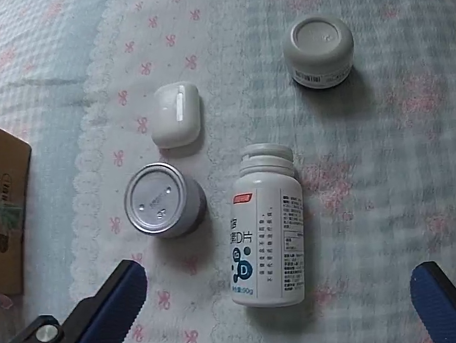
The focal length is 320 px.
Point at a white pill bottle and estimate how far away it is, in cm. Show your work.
Pixel: (268, 214)
Endpoints: (266, 143), (268, 306)
Size in the image = √((268 - 266)² + (306 - 143)²) = 163 px
True size ≈ 10.5 cm
Depth = focal length × true size / size in the image = 320 × 10.5 / 163 = 20.6 cm
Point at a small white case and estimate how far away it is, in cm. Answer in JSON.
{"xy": [175, 122], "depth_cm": 24.9}
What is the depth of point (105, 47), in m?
0.300
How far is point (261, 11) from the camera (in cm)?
28.7
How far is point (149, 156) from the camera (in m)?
0.266
